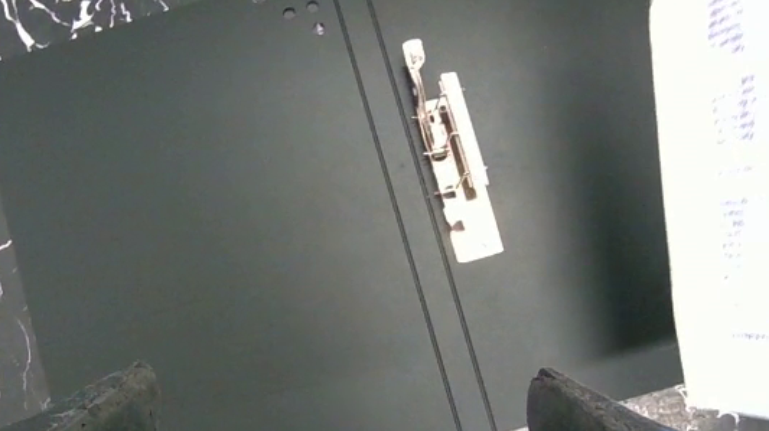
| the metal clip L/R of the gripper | Right. |
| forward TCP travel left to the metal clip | 23.1 cm. |
